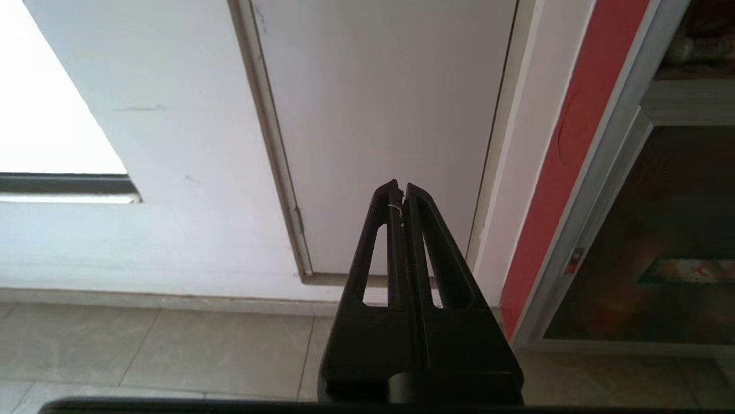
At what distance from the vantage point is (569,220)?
0.730 m

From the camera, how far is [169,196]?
1041 mm

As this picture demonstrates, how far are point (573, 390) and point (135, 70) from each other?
1.454 m

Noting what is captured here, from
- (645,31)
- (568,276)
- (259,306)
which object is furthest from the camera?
(259,306)

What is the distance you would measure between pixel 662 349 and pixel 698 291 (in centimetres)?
26.1

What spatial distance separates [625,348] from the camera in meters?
1.030

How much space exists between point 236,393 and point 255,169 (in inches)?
28.65

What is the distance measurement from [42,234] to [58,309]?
1.421 feet

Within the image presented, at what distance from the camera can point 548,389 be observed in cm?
113.2

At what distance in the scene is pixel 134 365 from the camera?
126.4 cm

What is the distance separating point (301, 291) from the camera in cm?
129.4

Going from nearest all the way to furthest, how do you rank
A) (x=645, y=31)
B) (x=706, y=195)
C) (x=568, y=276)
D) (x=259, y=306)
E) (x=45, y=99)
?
(x=645, y=31), (x=706, y=195), (x=568, y=276), (x=45, y=99), (x=259, y=306)

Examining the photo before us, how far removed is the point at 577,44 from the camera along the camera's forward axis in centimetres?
68.4

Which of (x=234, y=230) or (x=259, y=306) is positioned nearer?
(x=234, y=230)

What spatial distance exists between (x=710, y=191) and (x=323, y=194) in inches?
32.35

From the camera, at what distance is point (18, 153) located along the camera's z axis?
1085mm

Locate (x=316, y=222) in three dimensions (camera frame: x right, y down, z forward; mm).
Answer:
(-159, 41, 1102)

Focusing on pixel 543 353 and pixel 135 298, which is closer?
pixel 543 353

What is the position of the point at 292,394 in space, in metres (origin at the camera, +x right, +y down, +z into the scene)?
(-0.242, 0.579, 1.144)

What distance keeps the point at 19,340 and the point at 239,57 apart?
4.790 ft

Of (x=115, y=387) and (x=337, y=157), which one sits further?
(x=115, y=387)

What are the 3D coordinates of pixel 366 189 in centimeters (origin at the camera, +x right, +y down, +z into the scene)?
(-1.1, -5.2, 100.1)

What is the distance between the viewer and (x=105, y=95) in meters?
0.841
